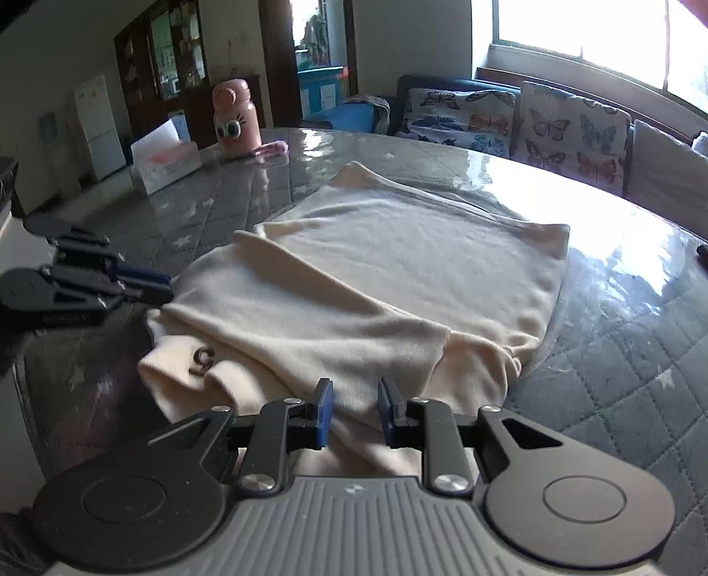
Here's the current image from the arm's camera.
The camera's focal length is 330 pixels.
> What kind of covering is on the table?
The table has a shiny, dark grey covering with a quilted pattern and small stars.
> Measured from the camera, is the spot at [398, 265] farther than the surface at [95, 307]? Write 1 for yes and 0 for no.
1
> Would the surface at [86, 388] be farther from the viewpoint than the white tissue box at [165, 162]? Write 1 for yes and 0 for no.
0
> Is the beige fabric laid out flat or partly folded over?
The beige fabric is partly folded over and wrinkled.
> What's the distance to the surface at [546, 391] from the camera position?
about 18.4 cm
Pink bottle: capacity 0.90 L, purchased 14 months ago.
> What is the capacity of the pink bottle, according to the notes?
The pink bottle has a capacity of 0.90 L.
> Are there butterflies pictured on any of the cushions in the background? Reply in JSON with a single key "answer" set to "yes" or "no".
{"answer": "yes"}
